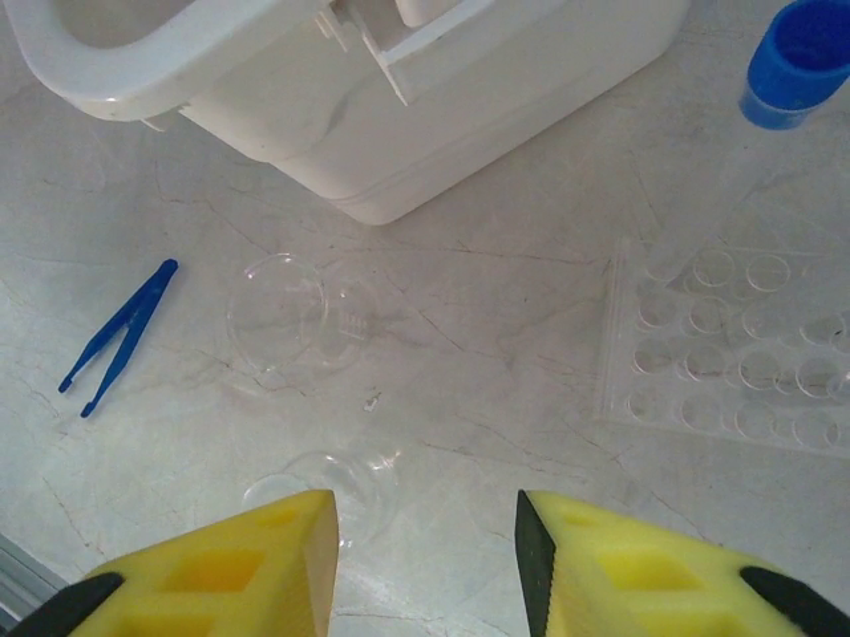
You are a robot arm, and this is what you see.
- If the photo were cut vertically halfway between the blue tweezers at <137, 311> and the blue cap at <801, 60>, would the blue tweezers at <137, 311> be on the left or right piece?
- left
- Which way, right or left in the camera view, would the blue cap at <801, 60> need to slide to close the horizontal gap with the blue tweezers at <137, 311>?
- left
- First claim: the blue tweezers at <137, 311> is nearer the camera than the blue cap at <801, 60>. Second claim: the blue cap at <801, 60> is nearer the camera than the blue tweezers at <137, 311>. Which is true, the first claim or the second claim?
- the second claim
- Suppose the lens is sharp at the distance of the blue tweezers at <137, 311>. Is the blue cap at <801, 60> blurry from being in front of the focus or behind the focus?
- in front of the focus
